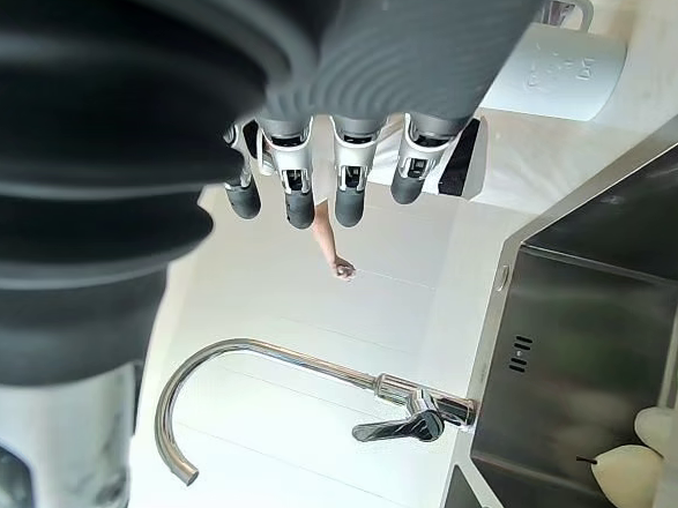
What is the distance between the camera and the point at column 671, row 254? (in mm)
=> 381 mm
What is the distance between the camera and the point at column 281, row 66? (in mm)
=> 62 mm
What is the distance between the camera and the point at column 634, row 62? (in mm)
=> 346 mm
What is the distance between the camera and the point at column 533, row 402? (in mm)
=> 462 mm
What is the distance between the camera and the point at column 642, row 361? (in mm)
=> 456 mm
